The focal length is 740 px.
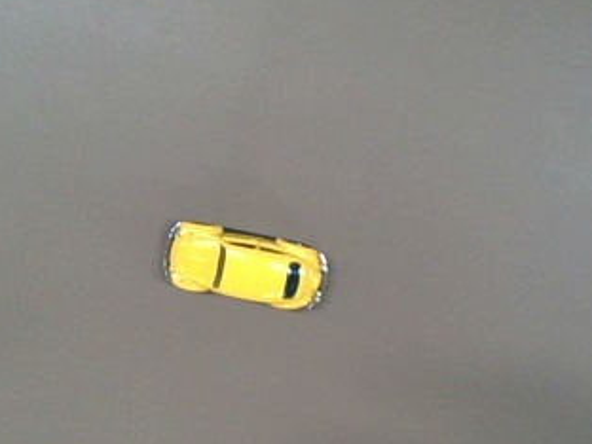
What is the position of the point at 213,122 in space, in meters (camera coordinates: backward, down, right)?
(-0.513, -0.069, -0.058)

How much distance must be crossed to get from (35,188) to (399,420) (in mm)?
313

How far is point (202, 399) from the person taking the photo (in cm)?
53.8

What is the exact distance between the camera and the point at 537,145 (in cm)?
51.0

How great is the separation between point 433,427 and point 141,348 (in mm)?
222

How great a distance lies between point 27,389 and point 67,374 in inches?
1.33

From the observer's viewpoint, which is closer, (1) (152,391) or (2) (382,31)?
(2) (382,31)

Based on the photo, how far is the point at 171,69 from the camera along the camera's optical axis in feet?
1.670

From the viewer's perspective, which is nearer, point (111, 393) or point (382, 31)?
point (382, 31)

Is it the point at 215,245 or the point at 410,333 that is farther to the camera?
the point at 410,333

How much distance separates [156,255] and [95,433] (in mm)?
146

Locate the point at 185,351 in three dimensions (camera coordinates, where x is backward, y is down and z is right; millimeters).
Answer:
(-534, 96, -82)

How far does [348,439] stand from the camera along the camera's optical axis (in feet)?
1.767

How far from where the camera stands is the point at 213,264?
0.493 metres

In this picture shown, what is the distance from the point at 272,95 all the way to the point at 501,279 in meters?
0.206

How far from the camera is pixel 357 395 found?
0.535m

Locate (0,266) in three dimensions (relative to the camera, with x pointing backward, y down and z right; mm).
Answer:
(-528, 33, -217)

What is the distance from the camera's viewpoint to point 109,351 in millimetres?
534

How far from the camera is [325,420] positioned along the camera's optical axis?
53.7 cm

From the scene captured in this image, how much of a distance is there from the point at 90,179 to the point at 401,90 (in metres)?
0.226

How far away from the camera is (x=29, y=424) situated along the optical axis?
1.778ft
